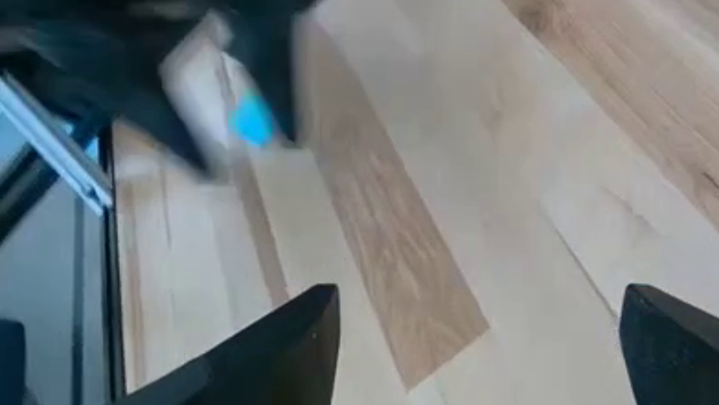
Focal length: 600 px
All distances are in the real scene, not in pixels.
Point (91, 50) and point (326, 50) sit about 17.3 cm from each other.
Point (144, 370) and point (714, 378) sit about 36.7 cm from each other.
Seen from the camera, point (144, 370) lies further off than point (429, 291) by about 12.4 cm.
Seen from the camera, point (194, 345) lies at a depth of 36.0 cm.
